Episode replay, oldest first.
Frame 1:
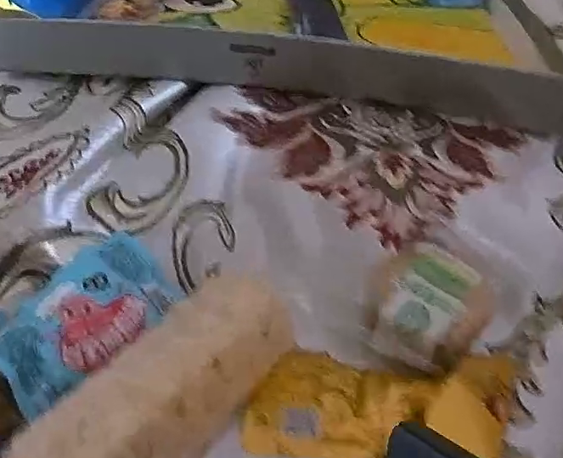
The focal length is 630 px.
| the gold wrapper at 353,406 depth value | 225 mm |
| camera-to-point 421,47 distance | 426 mm |
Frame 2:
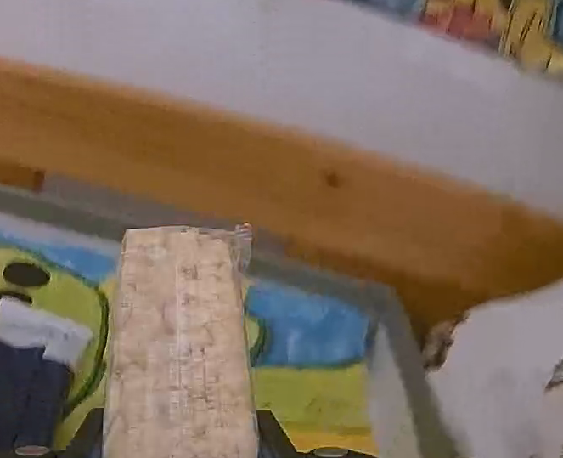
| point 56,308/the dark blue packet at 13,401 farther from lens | point 56,308 |
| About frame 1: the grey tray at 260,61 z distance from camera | 337 mm |
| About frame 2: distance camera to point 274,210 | 335 mm |
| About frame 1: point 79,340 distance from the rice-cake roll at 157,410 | 61 mm |
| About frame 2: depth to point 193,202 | 333 mm |
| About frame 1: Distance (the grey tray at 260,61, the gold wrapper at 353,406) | 194 mm |
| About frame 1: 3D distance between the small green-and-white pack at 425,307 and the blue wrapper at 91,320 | 130 mm |
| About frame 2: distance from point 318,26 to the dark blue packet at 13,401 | 283 mm |
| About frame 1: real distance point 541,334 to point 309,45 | 184 mm |
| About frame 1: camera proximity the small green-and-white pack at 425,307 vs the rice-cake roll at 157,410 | the rice-cake roll |
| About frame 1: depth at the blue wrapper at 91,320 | 234 mm |
